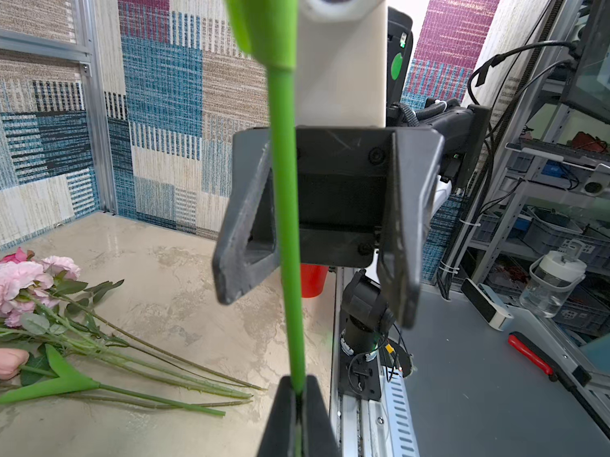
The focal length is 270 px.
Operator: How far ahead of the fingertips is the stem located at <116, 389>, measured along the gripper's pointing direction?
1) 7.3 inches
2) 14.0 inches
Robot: 1
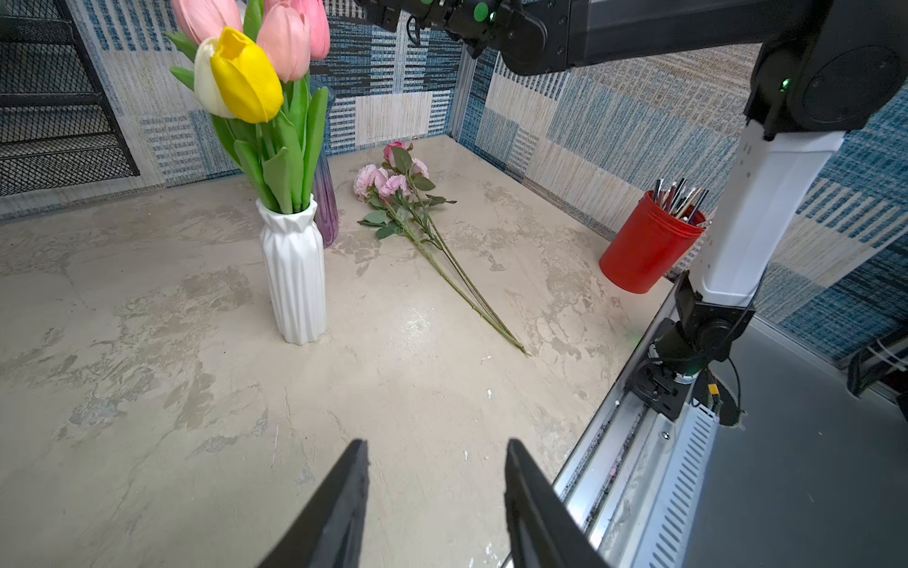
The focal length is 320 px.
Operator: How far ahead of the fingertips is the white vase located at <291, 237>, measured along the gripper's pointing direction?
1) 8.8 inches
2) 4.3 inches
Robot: 1
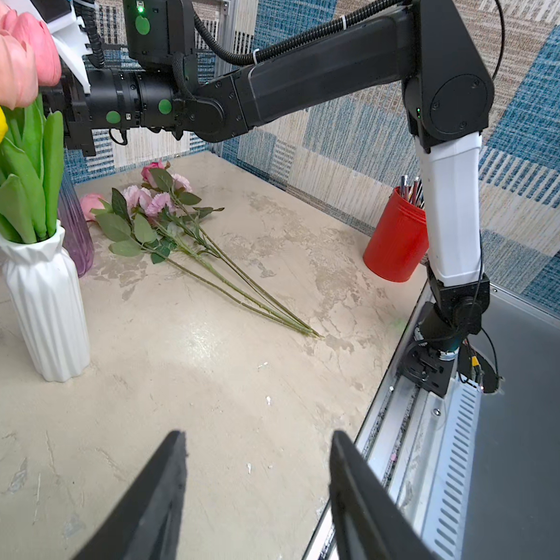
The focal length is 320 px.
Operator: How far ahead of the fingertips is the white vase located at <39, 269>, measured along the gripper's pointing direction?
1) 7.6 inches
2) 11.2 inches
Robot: 1
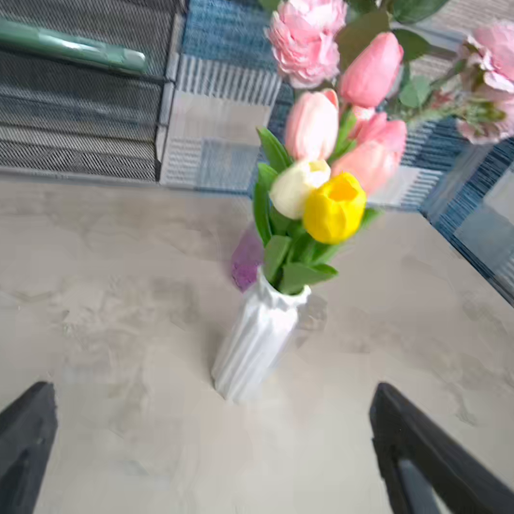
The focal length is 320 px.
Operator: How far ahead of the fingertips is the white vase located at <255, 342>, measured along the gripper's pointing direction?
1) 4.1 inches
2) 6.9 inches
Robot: 2
